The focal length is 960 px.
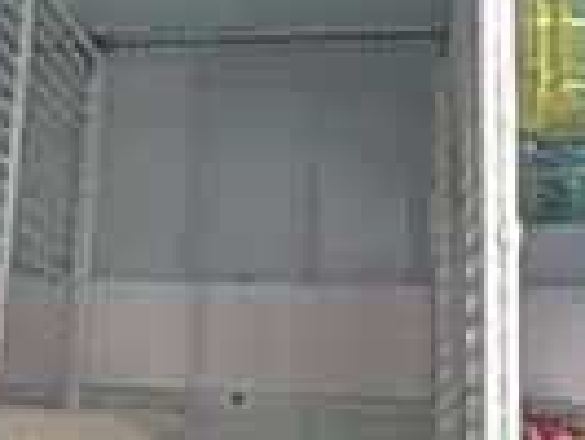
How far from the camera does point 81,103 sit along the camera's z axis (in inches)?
30.76

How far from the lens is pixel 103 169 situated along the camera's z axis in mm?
782

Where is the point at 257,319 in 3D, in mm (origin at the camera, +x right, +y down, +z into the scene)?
(-29, 76, 729)

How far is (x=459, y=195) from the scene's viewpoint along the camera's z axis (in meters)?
0.587

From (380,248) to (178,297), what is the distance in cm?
16.1

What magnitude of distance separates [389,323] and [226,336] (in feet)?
0.401

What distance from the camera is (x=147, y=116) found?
31.11 inches

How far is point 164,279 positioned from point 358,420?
7.36 inches

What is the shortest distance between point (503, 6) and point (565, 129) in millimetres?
65

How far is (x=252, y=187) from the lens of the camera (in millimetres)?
771

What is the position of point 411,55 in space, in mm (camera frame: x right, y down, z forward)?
(91, -130, 778)

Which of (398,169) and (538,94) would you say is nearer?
(538,94)

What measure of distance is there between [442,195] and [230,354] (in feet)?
0.646

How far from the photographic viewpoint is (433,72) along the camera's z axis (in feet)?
2.543

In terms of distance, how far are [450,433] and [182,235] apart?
10.25 inches

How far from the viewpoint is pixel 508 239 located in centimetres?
37.9

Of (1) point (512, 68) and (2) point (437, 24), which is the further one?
(2) point (437, 24)

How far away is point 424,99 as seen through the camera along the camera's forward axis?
774 mm

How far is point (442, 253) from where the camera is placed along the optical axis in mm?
711

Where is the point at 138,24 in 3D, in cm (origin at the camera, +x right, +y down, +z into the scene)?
(-12.1, -15.2, 74.0)

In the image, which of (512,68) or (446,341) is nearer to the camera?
(512,68)
